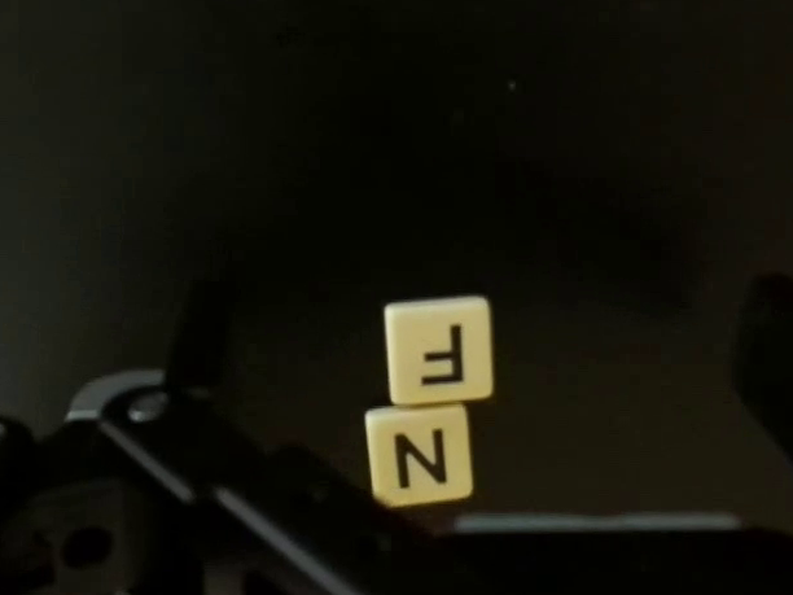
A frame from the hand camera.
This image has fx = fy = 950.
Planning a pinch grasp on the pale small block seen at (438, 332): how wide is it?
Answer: 0.8 inches.
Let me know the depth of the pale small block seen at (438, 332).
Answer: 7.0 inches.
